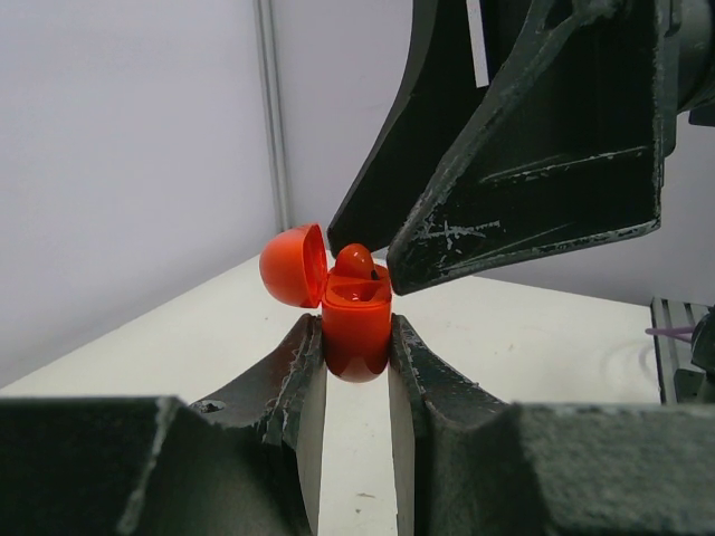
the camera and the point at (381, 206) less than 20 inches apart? Yes.
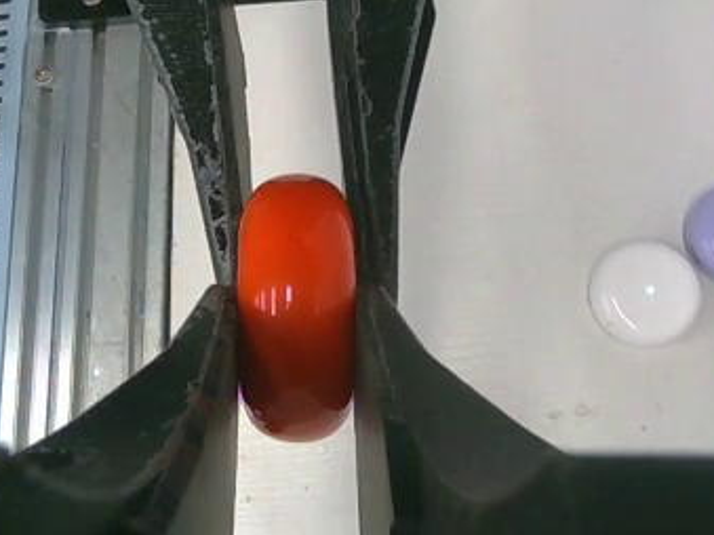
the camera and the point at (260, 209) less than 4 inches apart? No.
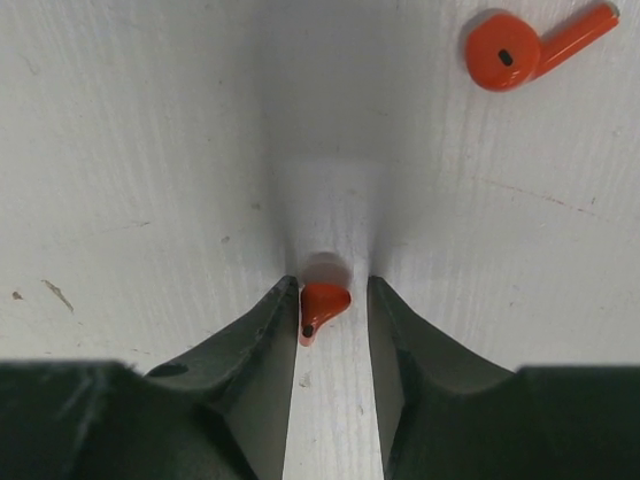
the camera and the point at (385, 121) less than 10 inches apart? Yes.
